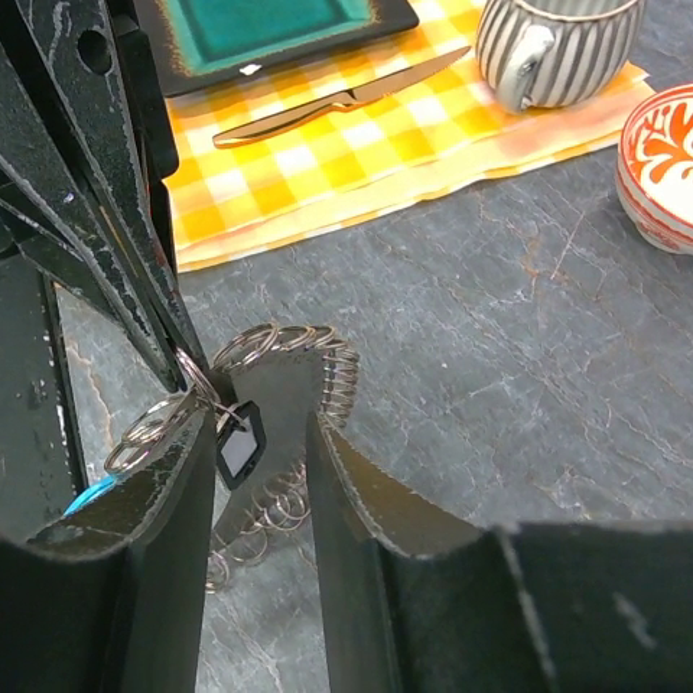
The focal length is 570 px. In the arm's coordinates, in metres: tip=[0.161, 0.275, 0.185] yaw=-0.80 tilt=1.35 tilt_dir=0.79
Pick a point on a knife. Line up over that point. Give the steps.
Knife: at (363, 94)
Going straight down, the gripper lands at: (269, 457)
Gap right in the image ≈ 0.063 m
Gap up in the image ≈ 0.316 m
Image right, in the arm's axes = (cos(yaw), sin(yaw)) = (cos(-0.80), sin(-0.80)) = (0.697, -0.717)
Image up, in the arm's axes = (-sin(yaw), cos(yaw)) = (0.717, 0.697)
Move = gap right · image right + gap up · image up = 0.063 · (0.697, -0.717) + 0.316 · (0.717, 0.697) = (0.270, 0.175) m
New position = tip + move = (0.161, 0.275) + (0.270, 0.175) = (0.431, 0.450) m
Distance to move = √(0.270² + 0.175²) = 0.322 m
Already lined up (within 0.02 m)? 0.322 ≥ 0.02, so no
